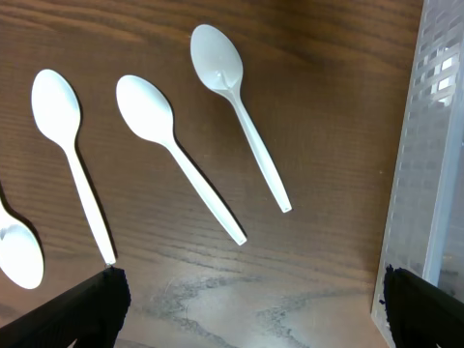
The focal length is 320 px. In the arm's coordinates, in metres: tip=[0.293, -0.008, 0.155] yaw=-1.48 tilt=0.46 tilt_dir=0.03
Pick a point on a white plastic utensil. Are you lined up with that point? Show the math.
White plastic utensil: pixel (14, 246)
Spot straight below the gripper: (245, 216)
Error right in the picture ~ -0.190 m
Error up in the picture ~ -0.028 m
Picture right, in the arm's axes = (cos(yaw), sin(yaw)) = (cos(-1.48), sin(-1.48)) = (0.091, -0.996)
Picture up, in the arm's axes = (-sin(yaw), cos(yaw)) = (0.996, 0.091)
Move = error right * picture right + error up * picture up = -0.190 * (0.091, -0.996) + (-0.028) * (0.996, 0.091) = (-0.045, 0.187) m
New position = tip + move = (0.293, -0.008) + (-0.045, 0.187) = (0.248, 0.179) m
Length of the move = sqrt((-0.045)**2 + 0.187**2) = 0.192 m
Lined up (within 0.02 m)? 0.192 >= 0.02, so no
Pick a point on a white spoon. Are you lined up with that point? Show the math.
White spoon: pixel (144, 105)
Spot straight below the gripper: (245, 216)
Error right in the picture ~ -0.083 m
Error up in the picture ~ 0.090 m
Picture right, in the arm's axes = (cos(yaw), sin(yaw)) = (cos(-1.48), sin(-1.48)) = (0.091, -0.996)
Picture up, in the arm's axes = (-sin(yaw), cos(yaw)) = (0.996, 0.091)
Move = error right * picture right + error up * picture up = -0.083 * (0.091, -0.996) + 0.090 * (0.996, 0.091) = (0.082, 0.091) m
New position = tip + move = (0.293, -0.008) + (0.082, 0.091) = (0.375, 0.083) m
Length of the move = sqrt(0.082**2 + 0.091**2) = 0.122 m
Lined up (within 0.02 m)? 0.122 >= 0.02, so no
